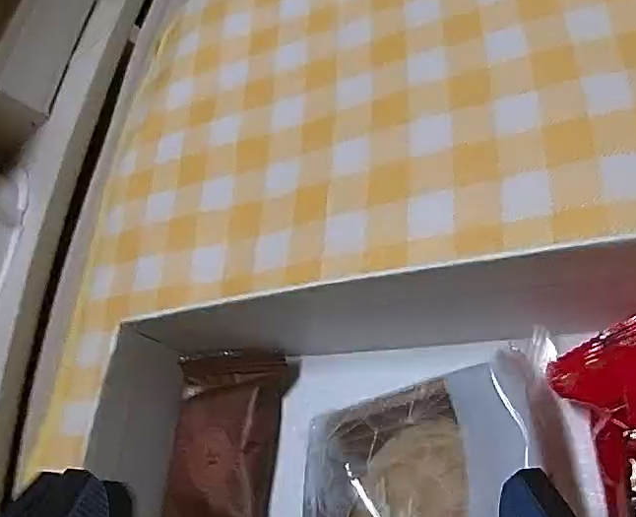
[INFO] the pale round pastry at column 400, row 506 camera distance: 16 cm
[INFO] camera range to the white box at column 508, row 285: 16 cm
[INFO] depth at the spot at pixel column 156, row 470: 24 cm
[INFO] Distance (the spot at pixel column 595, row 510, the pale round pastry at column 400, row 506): 6 cm
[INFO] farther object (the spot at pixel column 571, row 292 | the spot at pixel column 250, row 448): the spot at pixel column 250, row 448
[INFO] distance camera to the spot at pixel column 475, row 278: 17 cm
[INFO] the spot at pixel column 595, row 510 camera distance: 15 cm
